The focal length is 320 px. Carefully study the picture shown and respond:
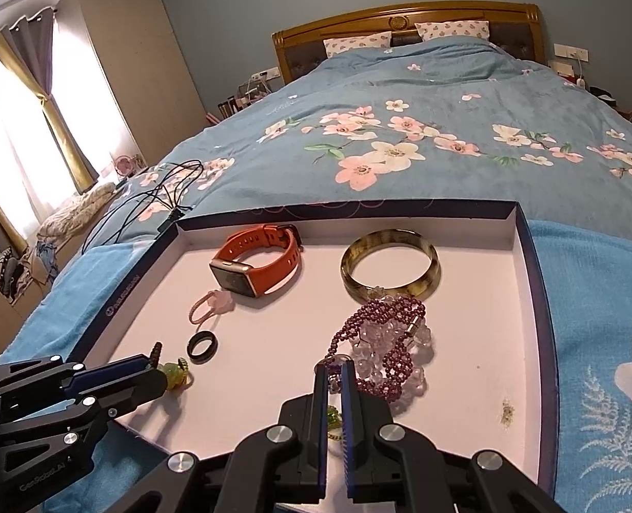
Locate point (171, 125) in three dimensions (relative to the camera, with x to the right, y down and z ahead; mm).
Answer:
(-1232, -1150, 2341)

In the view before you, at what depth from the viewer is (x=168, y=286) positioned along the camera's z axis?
263 millimetres

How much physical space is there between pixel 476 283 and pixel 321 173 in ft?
1.102

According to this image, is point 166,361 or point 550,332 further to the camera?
point 166,361

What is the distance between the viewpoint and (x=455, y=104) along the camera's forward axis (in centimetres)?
75.5

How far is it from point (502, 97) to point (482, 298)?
95.1cm

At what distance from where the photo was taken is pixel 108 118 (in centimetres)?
194.9

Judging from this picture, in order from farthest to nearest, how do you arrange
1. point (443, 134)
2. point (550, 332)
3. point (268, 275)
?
point (443, 134) > point (268, 275) > point (550, 332)

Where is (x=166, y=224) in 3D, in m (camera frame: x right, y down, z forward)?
(-0.325, -0.078, 0.633)

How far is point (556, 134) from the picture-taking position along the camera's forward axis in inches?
20.87

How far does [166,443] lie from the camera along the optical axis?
14.3 centimetres

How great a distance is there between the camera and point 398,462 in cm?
6.1

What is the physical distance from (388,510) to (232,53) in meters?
2.848

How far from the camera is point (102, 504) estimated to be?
0.114m

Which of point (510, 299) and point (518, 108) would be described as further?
point (518, 108)

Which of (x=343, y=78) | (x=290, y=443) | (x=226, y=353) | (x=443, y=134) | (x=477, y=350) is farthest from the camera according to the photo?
(x=343, y=78)

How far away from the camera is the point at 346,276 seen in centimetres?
19.3

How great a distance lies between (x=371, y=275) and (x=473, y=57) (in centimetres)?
162.4

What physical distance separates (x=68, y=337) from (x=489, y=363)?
1.213ft

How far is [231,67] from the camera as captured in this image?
2.267 m

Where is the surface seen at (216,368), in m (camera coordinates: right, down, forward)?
(-0.062, 0.067, 0.177)

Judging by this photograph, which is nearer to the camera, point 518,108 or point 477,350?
point 477,350

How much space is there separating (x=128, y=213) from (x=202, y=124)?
2242mm
